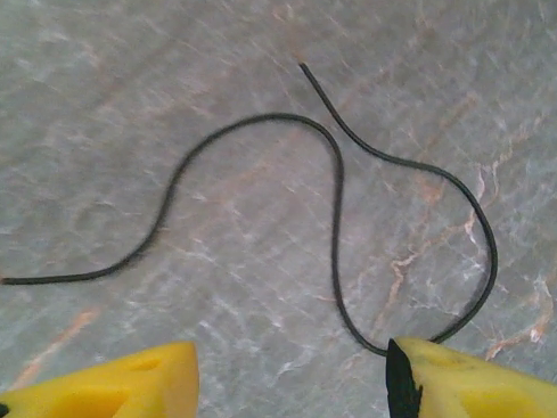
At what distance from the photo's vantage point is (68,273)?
0.220 meters

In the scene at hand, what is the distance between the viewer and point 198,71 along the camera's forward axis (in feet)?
0.817

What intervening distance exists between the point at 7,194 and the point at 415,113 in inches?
8.79

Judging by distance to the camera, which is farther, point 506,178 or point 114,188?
point 506,178

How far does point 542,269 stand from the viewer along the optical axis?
0.246m

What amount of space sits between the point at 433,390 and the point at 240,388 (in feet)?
0.541

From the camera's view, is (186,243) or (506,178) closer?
(186,243)

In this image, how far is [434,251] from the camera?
0.793 ft

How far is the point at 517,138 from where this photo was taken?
0.262m

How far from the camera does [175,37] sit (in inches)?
9.92

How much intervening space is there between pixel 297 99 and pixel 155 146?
8.3 centimetres

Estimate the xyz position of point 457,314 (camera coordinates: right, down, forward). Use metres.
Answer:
(0.094, 0.056, 0.236)

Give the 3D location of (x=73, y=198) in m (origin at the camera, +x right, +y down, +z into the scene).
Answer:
(-0.104, -0.005, 0.227)

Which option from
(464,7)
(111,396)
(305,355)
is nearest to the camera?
(111,396)

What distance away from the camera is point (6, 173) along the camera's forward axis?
226mm

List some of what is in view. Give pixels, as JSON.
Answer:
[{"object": "single black cable", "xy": [337, 218]}]

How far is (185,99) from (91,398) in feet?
0.638

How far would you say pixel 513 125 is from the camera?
26.3cm
